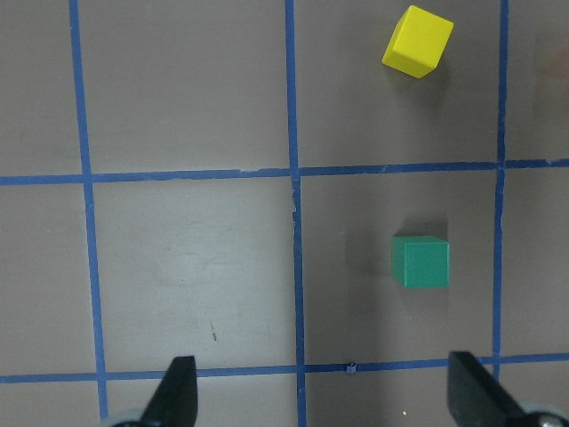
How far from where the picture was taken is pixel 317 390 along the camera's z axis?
1.652ft

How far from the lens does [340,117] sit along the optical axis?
18.71 inches

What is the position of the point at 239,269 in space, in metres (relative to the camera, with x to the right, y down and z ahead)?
(-0.056, 0.064, 0.488)

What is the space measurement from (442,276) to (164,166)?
1.093 feet

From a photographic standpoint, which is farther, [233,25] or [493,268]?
[493,268]

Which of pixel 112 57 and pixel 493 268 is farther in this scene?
pixel 493 268

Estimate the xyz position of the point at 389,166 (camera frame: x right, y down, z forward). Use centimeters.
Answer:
(12.0, -5.7, 48.1)

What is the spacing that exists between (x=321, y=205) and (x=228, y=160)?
4.69 inches

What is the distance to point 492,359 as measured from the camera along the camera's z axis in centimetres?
50.5

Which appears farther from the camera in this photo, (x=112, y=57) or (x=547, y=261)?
(x=547, y=261)

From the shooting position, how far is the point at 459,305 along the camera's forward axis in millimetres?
498

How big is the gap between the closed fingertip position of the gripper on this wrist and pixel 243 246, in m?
0.333

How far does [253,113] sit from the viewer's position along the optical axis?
0.472m

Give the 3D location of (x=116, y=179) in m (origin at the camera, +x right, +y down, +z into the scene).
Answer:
(-0.197, -0.041, 0.476)

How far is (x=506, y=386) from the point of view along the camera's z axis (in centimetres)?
50.8

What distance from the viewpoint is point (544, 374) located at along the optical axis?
0.508 m

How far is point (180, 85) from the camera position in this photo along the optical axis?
468 millimetres

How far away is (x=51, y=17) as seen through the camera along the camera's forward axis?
1.503ft

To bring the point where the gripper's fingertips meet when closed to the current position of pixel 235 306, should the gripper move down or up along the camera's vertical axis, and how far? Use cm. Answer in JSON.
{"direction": "down", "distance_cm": 5.1}

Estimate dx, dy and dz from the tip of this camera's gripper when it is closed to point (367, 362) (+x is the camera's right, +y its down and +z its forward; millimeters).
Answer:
(86, 122, 342)

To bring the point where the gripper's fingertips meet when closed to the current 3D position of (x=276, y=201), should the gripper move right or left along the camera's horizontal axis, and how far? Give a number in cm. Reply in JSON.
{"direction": "left", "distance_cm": 2.5}

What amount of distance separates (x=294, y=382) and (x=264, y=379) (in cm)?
3.7

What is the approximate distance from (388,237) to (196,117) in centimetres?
26.3

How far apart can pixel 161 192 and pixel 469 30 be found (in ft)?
1.311

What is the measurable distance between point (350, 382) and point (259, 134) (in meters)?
0.319
